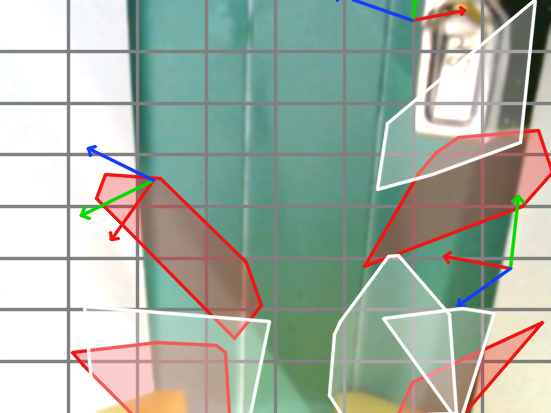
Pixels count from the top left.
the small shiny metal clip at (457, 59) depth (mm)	63
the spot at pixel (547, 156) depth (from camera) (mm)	64
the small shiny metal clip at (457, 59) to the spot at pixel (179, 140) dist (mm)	43
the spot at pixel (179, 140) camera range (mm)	83
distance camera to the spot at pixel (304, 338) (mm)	86
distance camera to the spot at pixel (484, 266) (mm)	72
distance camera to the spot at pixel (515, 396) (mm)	74
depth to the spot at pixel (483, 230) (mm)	71
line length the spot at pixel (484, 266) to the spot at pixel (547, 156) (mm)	17
